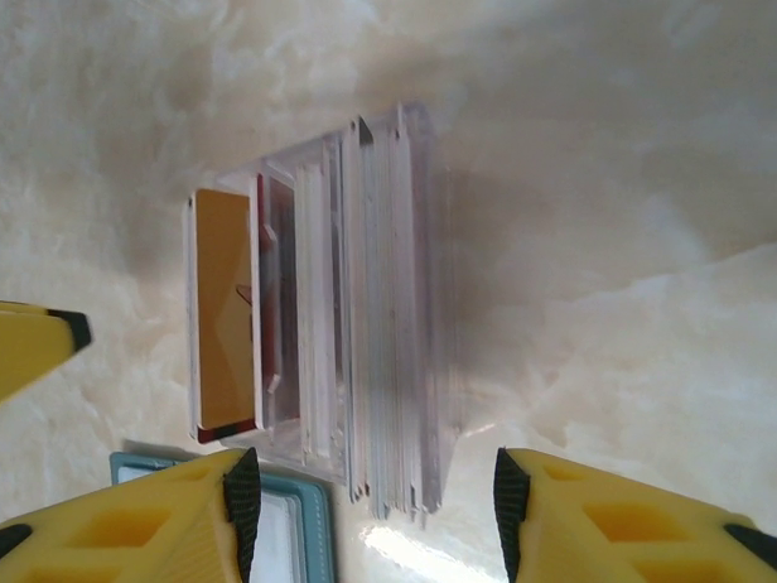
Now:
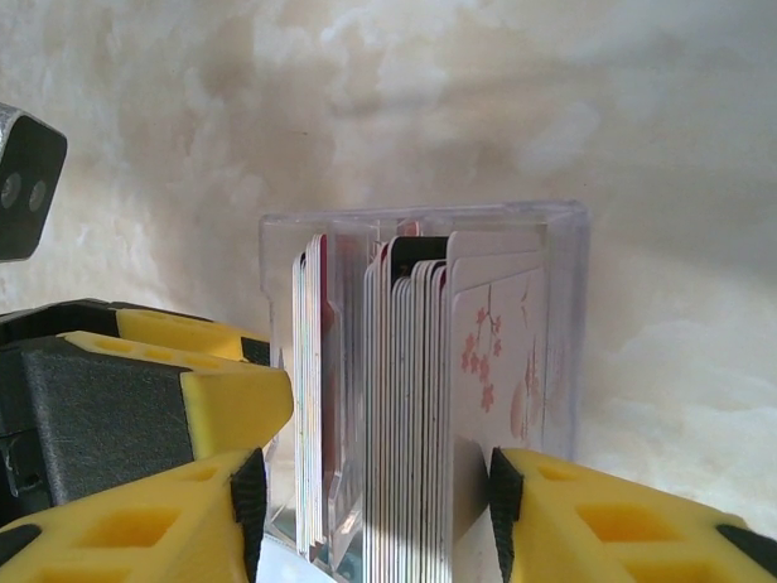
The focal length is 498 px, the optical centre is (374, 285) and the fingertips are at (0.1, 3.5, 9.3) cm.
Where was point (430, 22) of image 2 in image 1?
[346, 35]
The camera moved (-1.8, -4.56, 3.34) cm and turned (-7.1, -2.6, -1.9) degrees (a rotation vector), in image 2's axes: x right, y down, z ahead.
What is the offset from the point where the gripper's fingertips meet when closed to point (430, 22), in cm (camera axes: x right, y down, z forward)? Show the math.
In image 1: (346, 35)
Lens distortion: small
Corrected for the turn = (346, 35) rotated by (7.1, 2.6, 1.9) degrees = (377, -48)
Disparity in y = -48 − 22 = -70 px
Pixels from centre = -48 − 285 = -333 px
Depth = (focal length × move down − pixels from centre × move ahead) ÷ disparity = (498 × (-4.56) − (-333) × 3.34) ÷ (-70) = (-2270.88 − (-1112.22)) ÷ (-70) = -1158.66 ÷ (-70) = 16.6 cm
Right of the camera = (x − centre x) × depth ÷ focal length = (430 − 374) × 16.6 ÷ 498 = 1.9 cm
Down from the camera = (y − centre y) × depth ÷ focal length = (22 − 285) × 16.6 ÷ 498 = -8.8 cm
Offset = (right, down, depth) − fingertips = (1.9, -8.8, 16.6) − (0.1, 3.5, 9.3) = (1.8, -12.3, 7.3) cm
Would closing now pinch that exact spot? no
